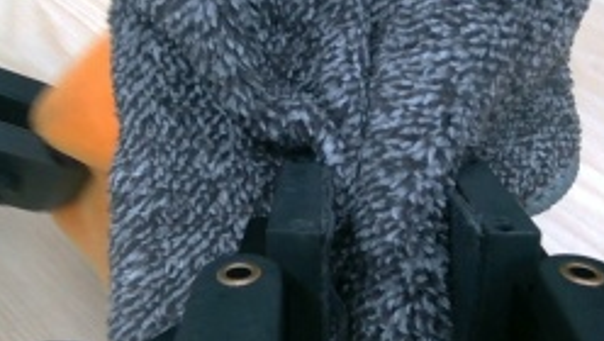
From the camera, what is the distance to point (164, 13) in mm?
87

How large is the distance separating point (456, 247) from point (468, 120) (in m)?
0.021

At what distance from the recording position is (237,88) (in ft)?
0.296

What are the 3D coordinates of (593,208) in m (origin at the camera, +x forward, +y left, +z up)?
(0.231, -0.131, -0.017)

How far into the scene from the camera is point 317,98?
0.305 feet

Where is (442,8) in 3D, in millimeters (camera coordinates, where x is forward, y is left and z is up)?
(86, -23, 27)

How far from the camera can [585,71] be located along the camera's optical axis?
27.3 centimetres

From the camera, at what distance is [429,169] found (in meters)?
0.083

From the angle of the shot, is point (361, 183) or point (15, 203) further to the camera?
point (15, 203)

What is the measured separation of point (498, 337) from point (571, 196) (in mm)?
183

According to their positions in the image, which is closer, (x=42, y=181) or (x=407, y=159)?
(x=407, y=159)

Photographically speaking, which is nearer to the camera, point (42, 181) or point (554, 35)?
point (554, 35)

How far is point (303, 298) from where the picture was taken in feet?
0.248

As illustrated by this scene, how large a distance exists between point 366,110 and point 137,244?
0.046m

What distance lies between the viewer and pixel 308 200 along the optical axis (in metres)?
0.081

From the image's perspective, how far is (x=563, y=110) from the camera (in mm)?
119

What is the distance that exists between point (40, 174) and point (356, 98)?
91 millimetres

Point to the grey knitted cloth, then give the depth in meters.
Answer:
(354, 10), 0.093 meters
